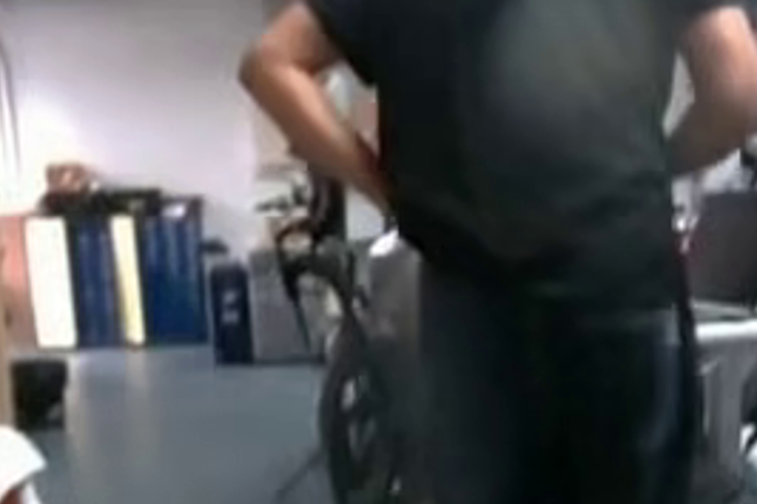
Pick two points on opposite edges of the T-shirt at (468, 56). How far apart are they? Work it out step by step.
True size ≈ 45.4 cm
Opposite edges: (326, 27), (666, 97)
Size in pixels = √((666 - 326)² + (97 - 27)²) = 347 px
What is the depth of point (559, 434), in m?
1.209
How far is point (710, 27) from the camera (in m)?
1.115
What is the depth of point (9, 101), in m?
6.068
